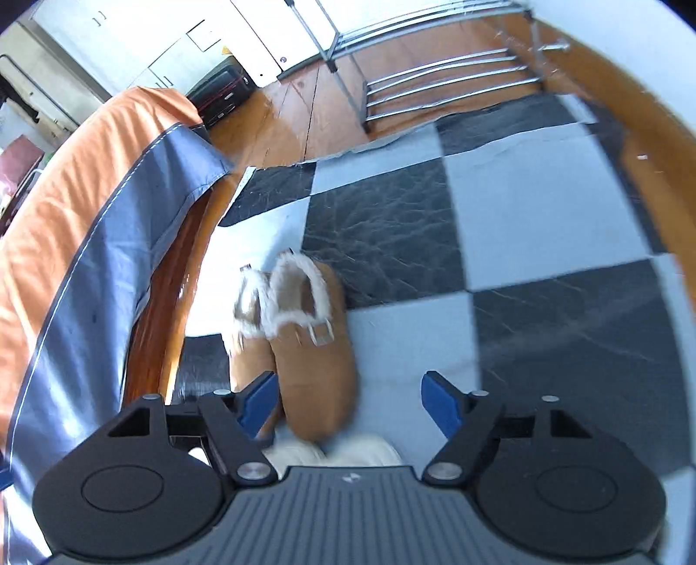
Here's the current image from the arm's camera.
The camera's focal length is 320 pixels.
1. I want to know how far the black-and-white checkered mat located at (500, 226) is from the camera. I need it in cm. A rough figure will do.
about 41 centimeters
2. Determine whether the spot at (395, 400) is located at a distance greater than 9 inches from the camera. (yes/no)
yes
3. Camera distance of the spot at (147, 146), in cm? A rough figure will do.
about 57 centimeters
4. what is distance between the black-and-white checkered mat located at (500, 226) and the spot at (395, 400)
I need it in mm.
about 270 millimeters
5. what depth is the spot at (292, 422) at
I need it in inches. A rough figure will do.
about 15 inches
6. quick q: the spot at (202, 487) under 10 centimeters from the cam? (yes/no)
yes
